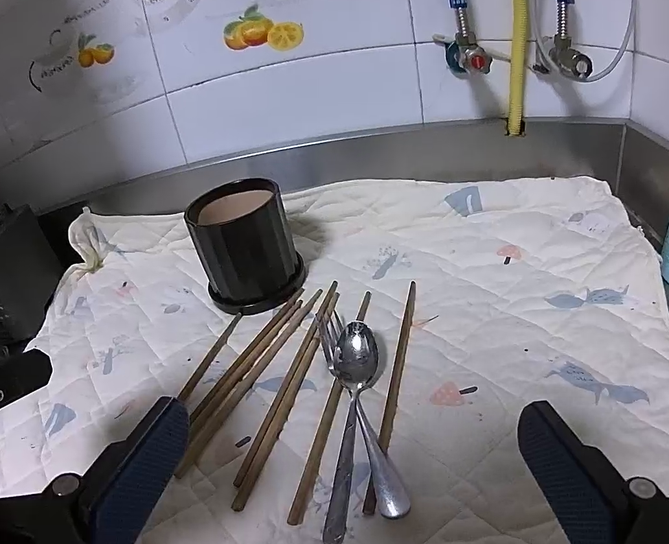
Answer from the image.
what's the real distance the quilted cloth at (511, 303) to the spot at (144, 152)
Give it in mm. 520
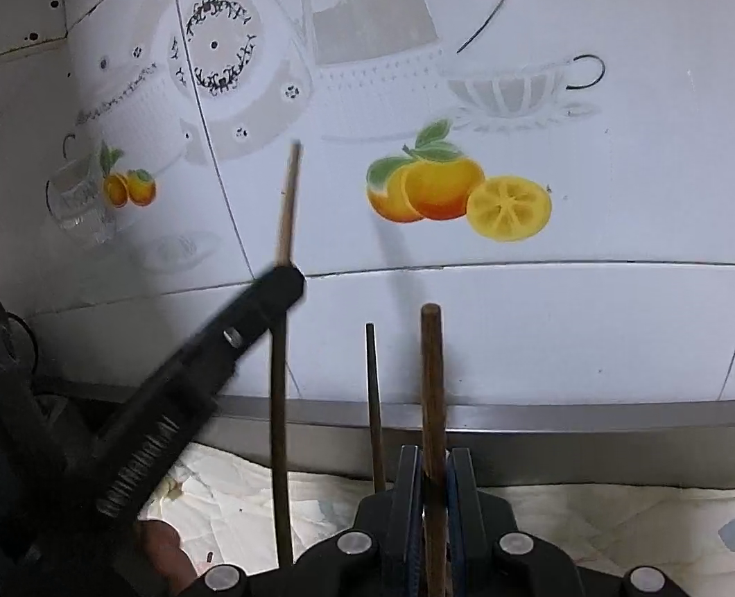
what's the real distance the tiled wall at (568, 318) to the spot at (314, 527)
Give it in mm. 285
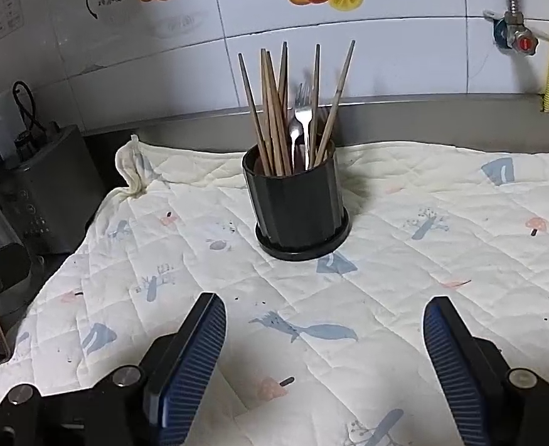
what's the real distance the steel fork at (305, 116) to the quilted cloth at (477, 254)
Give it in mm. 254
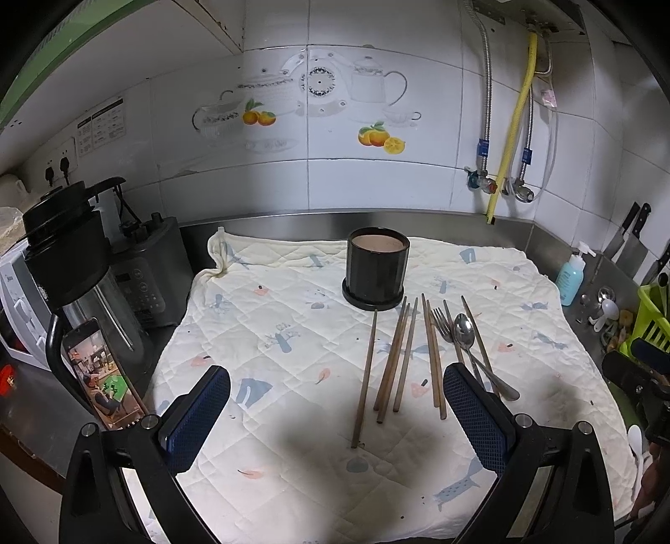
what's the real distance the metal fork at (442, 322) to the black round utensil holder at (376, 268)
Give it in mm. 149
